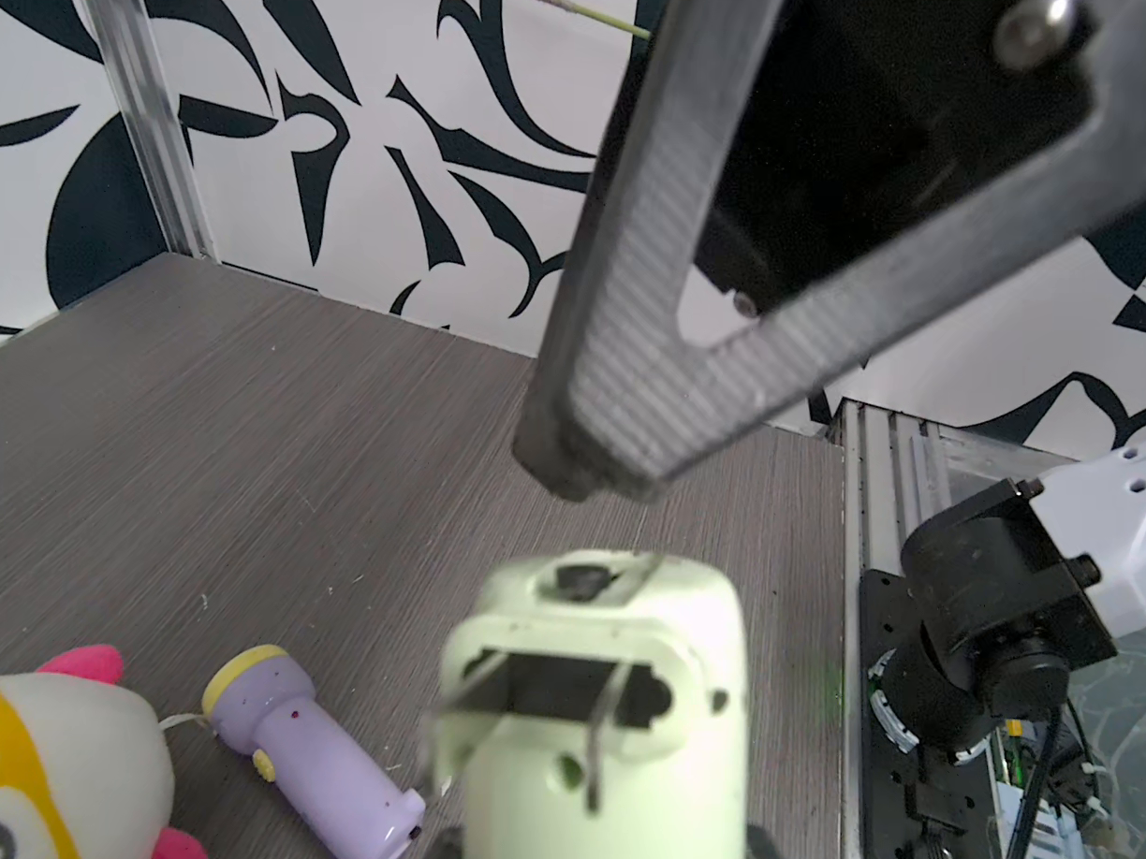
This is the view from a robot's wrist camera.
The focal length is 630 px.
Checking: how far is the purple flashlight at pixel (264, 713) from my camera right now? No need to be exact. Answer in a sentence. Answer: From the viewpoint of this photo, the purple flashlight at pixel (264, 713) is 31 cm away.
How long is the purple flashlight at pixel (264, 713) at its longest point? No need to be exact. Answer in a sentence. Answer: The longest side of the purple flashlight at pixel (264, 713) is approximately 12 cm.
